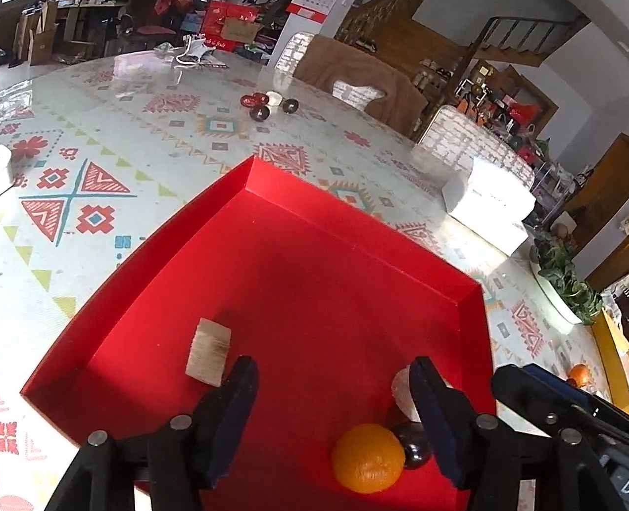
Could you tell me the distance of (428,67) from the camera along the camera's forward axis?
3022 mm

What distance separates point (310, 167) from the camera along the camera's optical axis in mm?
341

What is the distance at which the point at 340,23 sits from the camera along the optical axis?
2.12 meters

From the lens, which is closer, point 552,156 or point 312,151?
point 312,151

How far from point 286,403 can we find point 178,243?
117 mm

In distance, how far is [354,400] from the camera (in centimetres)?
16.1

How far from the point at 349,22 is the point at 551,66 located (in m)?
3.14

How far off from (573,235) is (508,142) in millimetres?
1527

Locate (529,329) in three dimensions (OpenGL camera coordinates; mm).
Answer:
(272, -89, -307)

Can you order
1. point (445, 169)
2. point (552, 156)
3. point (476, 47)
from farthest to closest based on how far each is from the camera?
1. point (552, 156)
2. point (476, 47)
3. point (445, 169)

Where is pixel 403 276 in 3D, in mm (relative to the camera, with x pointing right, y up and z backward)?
(78, -18, -260)

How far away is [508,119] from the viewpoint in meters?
2.40

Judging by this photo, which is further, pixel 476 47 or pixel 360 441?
pixel 476 47

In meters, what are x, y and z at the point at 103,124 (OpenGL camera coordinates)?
(-0.235, 0.150, -0.256)

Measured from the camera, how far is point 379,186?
1.255ft

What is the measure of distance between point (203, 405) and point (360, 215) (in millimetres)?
196

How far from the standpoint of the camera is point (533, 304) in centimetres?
35.8

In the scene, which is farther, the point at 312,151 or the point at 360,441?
the point at 312,151

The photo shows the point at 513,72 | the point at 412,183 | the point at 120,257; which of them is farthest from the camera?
the point at 513,72

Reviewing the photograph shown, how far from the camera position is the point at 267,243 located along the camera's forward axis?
0.728 feet

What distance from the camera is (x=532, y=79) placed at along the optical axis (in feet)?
10.12

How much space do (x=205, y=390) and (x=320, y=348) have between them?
74mm

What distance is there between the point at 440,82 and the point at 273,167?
3.50 meters
